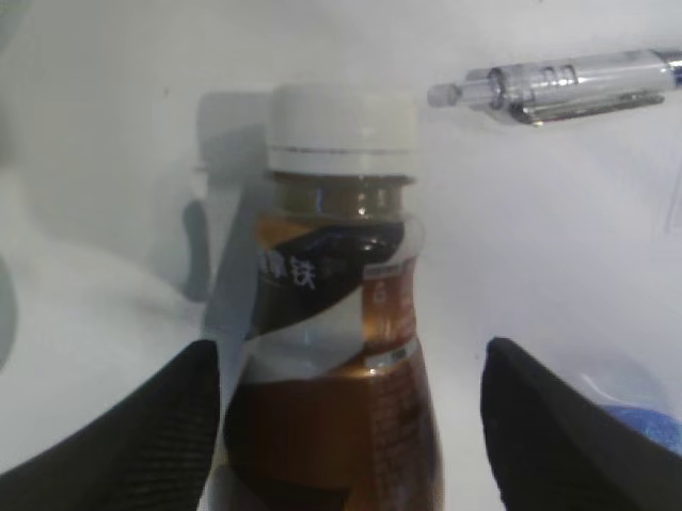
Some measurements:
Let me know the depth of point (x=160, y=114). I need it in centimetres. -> The camera is 12.9 centimetres from point (x=160, y=114).
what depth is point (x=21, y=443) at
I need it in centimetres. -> That's 14.9 centimetres.
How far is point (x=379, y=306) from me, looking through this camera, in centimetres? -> Maybe 10.6 centimetres.
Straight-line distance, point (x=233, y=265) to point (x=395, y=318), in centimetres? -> Somewhere around 5.3 centimetres.
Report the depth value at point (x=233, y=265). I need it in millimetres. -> Its depth is about 143 millimetres.
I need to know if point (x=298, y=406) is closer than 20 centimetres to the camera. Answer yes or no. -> yes
